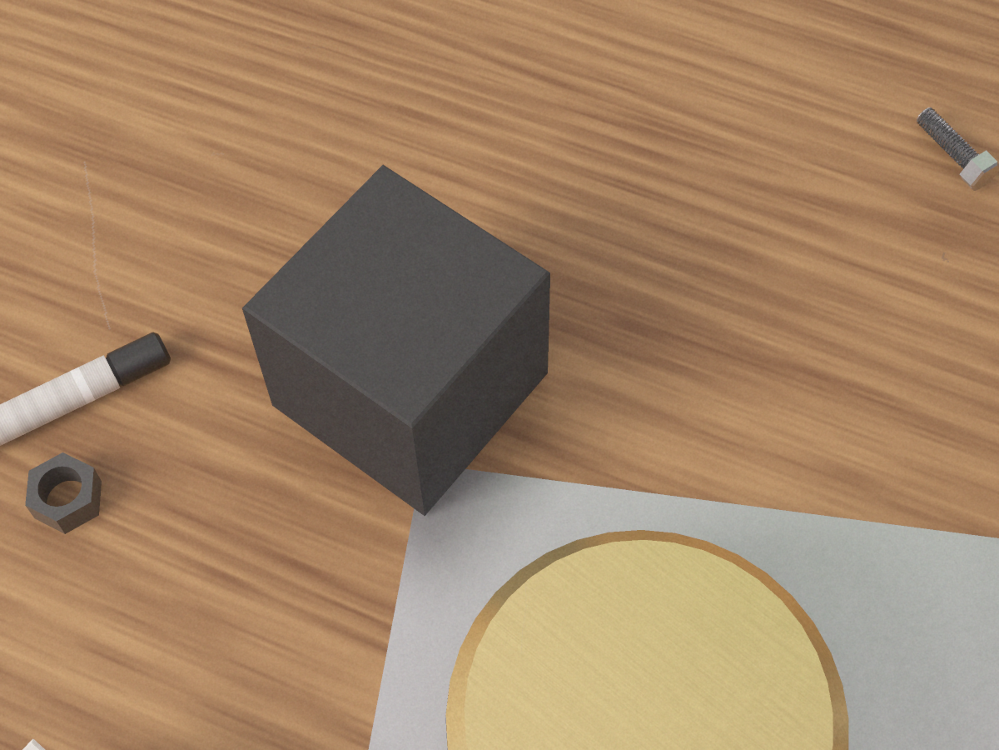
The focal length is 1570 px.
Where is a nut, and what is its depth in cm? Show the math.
Location: (56, 476)
Opposite edges: (30, 511), (96, 474)
Span in the image = √((96 - 30)² + (511 - 474)²) = 76 px
True span ≈ 1.8 cm
Distance = focal length × true span / span in the image = 1570 × 1.8 / 76 = 37.2 cm
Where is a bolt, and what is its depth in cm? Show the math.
Location: (959, 150)
Opposite edges: (921, 112), (990, 181)
Span in the image = √((990 - 921)² + (181 - 112)²) = 98 px
True span ≈ 2.7 cm
Distance = focal length × true span / span in the image = 1570 × 2.7 / 98 = 43.3 cm
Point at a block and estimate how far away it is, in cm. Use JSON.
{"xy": [402, 337], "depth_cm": 35.5}
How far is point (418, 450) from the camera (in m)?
0.356
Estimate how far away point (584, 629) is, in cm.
33.8
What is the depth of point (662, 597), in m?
0.341
